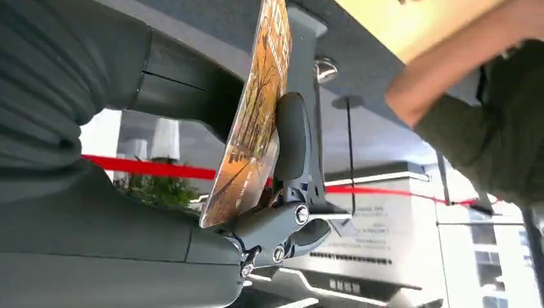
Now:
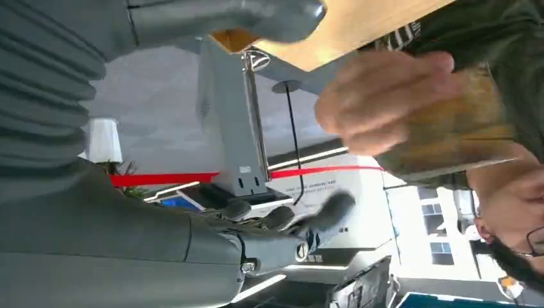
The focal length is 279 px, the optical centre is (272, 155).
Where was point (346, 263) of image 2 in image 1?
[386, 299]
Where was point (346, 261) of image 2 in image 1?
[387, 297]
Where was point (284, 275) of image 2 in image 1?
[316, 300]
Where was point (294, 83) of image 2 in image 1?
[356, 99]
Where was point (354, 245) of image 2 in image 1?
[398, 281]
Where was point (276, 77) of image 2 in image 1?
[340, 92]
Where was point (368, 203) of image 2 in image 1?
[419, 238]
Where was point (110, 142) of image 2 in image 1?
[171, 140]
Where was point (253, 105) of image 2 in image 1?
[316, 116]
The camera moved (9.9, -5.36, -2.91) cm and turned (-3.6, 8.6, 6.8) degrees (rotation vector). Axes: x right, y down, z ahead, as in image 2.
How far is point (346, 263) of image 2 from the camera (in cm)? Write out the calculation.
Same point in image 1: (386, 299)
Lens distortion: small
Without the rotation = (386, 299) rotated by (3.6, -8.6, -6.8) degrees = (351, 260)
Disparity in x = 351 - 346 = 5 px, too small to triangulate
Depth ≈ 505.9 cm
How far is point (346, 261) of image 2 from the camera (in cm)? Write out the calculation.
Same point in image 1: (387, 297)
Lens distortion: small
Without the rotation = (387, 297) rotated by (3.6, -8.6, -6.8) degrees = (352, 258)
Disparity in x = 352 - 346 = 6 px, too small to triangulate
Depth ≈ 506.1 cm
